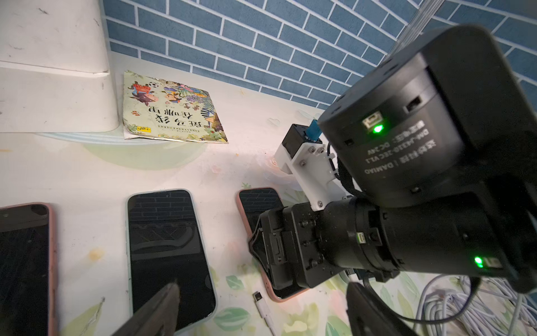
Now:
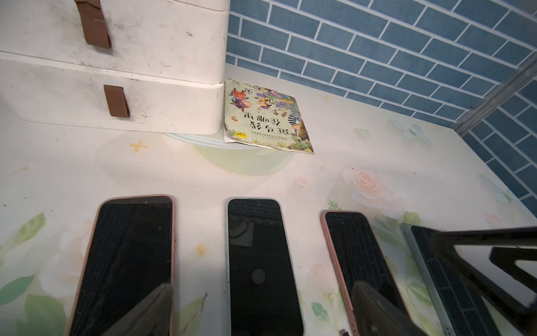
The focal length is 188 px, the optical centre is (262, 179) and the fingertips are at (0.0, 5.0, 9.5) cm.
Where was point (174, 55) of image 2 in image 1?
[26, 35]
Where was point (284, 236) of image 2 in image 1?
[195, 222]
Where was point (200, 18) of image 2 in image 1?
out of view
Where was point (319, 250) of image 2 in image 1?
[234, 228]
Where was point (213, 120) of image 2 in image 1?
[105, 115]
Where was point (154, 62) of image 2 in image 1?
out of view
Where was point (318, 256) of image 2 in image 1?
[233, 234]
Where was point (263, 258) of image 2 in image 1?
[172, 248]
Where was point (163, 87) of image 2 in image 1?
[18, 75]
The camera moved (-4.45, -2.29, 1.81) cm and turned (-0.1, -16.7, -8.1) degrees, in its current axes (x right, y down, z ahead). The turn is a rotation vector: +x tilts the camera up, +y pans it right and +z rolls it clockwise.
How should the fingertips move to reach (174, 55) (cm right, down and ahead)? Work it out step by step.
Match in image 1: (26, 35)
Lens distortion: small
With the camera's turn undone = (26, 35) rotated by (0.1, 16.7, 8.1) degrees = (147, 47)
Parallax in x = 147 − 174 = -27 px
Pixels from centre = 147 − 262 = -115 px
Depth = (focal length × move right − pixels from centre × move ahead) / parallax = (188 × (-4.45) − (-115) × 1.81) / (-27) = (-836.6 − (-208.15)) / (-27) = -628.45 / (-27) = 23.3 cm
Right of the camera ≈ -10.9 cm
Down from the camera ≈ -14.5 cm
Offset = (right, down, depth) − fingertips = (-10.9, -14.5, 23.3) − (0.0, 5.0, 9.5) = (-10.9, -19.5, 13.8) cm
Between the fingers? no
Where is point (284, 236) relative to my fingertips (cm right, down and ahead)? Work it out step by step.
Match in image 1: (195, 222)
Lens distortion: small
With the camera's turn undone = (195, 222) rotated by (0.1, 16.7, 8.1) degrees = (247, 214)
Parallax in x = 247 − 284 = -37 px
Pixels from centre = 247 − 262 = -15 px
Depth = (focal length × move right − pixels from centre × move ahead) / parallax = (188 × (-4.45) − (-15) × 1.81) / (-37) = (-836.6 − (-27.15)) / (-37) = -809.45 / (-37) = 21.9 cm
Right of the camera ≈ 2.6 cm
Down from the camera ≈ 6.2 cm
Offset = (right, down, depth) − fingertips = (2.6, 6.2, 21.9) − (0.0, 5.0, 9.5) = (2.6, 1.2, 12.4) cm
Between the fingers? no
